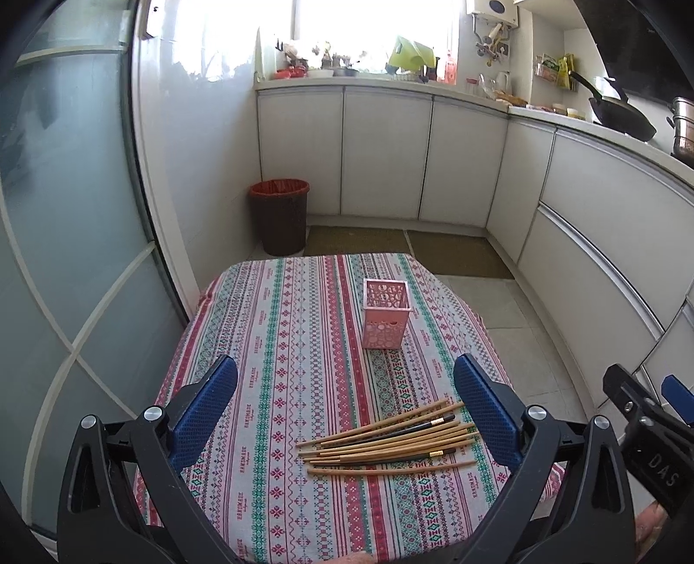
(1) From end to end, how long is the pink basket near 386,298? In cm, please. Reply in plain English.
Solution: Roughly 12 cm.
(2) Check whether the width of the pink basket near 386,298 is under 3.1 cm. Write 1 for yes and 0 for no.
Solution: 0
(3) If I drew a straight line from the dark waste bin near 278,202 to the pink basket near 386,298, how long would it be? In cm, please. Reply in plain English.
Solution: Looks like 72 cm.
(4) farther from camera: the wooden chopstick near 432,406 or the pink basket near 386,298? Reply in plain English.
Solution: The pink basket is farther.
